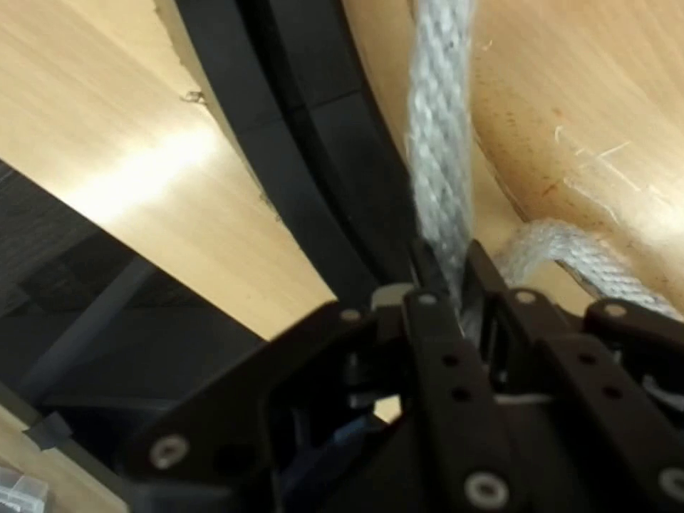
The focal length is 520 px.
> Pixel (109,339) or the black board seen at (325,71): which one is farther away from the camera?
Pixel (109,339)
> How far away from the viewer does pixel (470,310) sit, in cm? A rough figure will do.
16 centimetres
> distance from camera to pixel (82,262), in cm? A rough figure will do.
148 centimetres
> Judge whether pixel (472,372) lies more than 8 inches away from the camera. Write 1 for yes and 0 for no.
0
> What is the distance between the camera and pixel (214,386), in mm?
96 millimetres
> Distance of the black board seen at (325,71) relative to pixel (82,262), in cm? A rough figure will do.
145 centimetres
